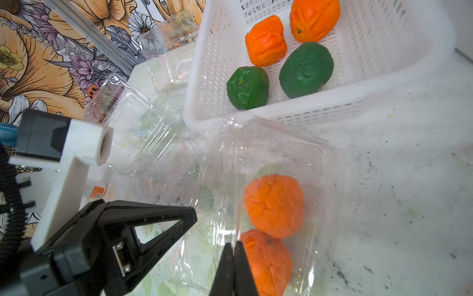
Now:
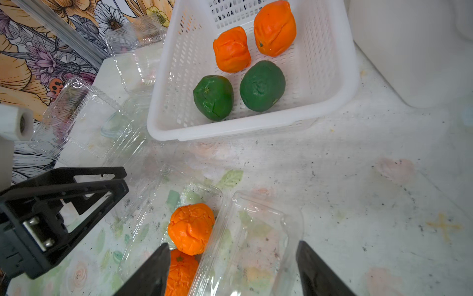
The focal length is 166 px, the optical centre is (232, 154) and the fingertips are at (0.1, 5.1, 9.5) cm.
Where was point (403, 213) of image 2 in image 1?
out of view
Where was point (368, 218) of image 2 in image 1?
[454, 216]
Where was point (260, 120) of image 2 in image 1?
[306, 101]
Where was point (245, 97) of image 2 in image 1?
[287, 84]
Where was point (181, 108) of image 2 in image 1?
[214, 102]
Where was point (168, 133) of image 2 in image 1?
[203, 122]
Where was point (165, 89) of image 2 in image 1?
[199, 82]
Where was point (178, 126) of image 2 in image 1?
[213, 117]
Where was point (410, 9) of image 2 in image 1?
out of view
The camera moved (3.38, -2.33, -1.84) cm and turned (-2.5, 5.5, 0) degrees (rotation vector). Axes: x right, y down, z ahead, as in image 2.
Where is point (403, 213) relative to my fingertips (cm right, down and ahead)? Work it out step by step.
Same point in image 1: out of view, so can't triangulate
Depth ≈ 19.1 cm
Right of the camera ≈ 19.8 cm
Down from the camera ≈ 6.4 cm
Offset = (right, down, depth) - fingertips = (19.8, 6.4, 19.1) - (0.1, 5.1, 9.5) = (19.7, 1.3, 9.6) cm
Between the fingers? no
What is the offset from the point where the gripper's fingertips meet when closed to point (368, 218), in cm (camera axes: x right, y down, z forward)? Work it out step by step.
Same point in image 1: (454, 216)
Lens distortion: small
Corrected for the turn = (454, 216) rotated by (2.5, -5.5, 0) degrees = (412, 202)
Shift in x = 412 - 368 = 44 px
Pixels from centre = 412 - 232 = 180 px
Depth = (focal length · move right - pixels from centre · move ahead) / shift = (166 · 3.38 - 180 · (-1.84)) / 44 = (561.08 - (-331.2)) / 44 = 892.28 / 44 = 20.3 cm
Right of the camera ≈ 16.7 cm
Down from the camera ≈ 7.3 cm
Offset = (right, down, depth) - fingertips = (16.7, 7.3, 20.3) - (0.1, 5.1, 9.5) = (16.6, 2.2, 10.8) cm
Between the fingers? no
